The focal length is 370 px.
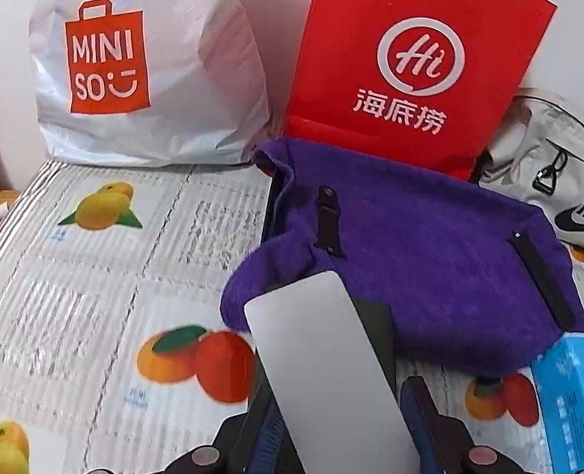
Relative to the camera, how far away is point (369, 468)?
81 mm

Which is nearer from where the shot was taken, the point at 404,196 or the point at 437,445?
the point at 437,445

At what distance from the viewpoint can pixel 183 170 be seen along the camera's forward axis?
371mm

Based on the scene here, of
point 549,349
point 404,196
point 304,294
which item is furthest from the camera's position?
point 404,196

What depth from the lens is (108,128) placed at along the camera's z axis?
303mm

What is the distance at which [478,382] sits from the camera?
25.6cm

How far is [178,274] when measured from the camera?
283 mm

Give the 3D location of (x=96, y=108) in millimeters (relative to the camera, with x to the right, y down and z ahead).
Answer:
(-175, -118, 283)

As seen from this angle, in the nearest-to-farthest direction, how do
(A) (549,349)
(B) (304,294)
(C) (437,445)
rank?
(C) (437,445) → (B) (304,294) → (A) (549,349)

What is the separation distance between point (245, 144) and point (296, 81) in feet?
0.272

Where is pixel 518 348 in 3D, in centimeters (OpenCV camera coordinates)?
(18.0, 8.6, 24.7)

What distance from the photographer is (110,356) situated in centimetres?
22.6

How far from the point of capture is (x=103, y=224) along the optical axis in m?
0.305

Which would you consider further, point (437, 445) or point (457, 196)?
point (457, 196)

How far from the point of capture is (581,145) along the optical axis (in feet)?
1.150

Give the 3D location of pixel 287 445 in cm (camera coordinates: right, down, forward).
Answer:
(-0.4, 9.6, 15.3)

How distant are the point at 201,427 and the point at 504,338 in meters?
0.233

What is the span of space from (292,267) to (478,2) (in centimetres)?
30.0

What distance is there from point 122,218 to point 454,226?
0.342m

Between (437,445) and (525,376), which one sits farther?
(525,376)

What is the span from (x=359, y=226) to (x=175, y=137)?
194mm

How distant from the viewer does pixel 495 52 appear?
0.295m

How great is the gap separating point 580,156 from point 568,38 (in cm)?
18.8
